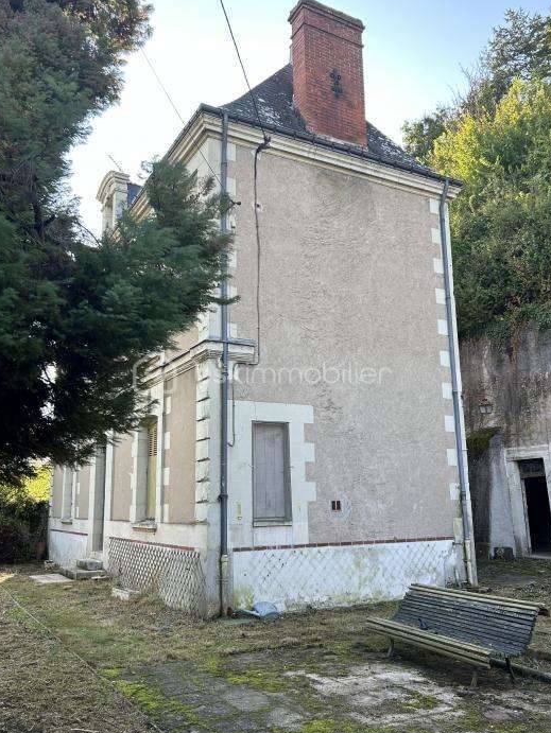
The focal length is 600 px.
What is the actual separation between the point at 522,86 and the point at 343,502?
59.8ft

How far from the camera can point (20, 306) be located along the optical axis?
11.6ft

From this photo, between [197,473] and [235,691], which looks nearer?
[235,691]

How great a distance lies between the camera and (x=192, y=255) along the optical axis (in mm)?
4144

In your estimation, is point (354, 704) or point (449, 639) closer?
point (354, 704)

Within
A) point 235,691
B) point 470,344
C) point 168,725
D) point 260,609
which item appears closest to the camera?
point 168,725

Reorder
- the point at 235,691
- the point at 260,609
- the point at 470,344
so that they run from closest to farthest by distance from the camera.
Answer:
the point at 235,691, the point at 260,609, the point at 470,344

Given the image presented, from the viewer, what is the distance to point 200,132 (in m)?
9.29

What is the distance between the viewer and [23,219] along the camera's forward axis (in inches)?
152

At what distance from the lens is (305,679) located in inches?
213

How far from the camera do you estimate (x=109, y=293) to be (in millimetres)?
3705

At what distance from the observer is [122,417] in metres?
4.79

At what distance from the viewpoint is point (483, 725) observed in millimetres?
4283

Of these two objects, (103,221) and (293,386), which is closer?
(293,386)

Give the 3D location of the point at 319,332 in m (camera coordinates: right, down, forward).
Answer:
(0.69, -0.54, 9.61)

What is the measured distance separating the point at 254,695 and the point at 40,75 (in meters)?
5.18

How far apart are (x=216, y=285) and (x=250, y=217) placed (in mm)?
5153

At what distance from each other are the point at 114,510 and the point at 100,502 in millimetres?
1274

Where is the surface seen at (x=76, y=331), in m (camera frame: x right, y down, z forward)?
(-1.28, -0.23, 3.87)

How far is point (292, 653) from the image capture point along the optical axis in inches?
249

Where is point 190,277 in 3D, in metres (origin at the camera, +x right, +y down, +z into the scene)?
(-0.59, -0.62, 4.17)

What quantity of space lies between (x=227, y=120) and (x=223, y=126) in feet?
0.39

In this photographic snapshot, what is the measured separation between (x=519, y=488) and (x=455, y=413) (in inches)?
144
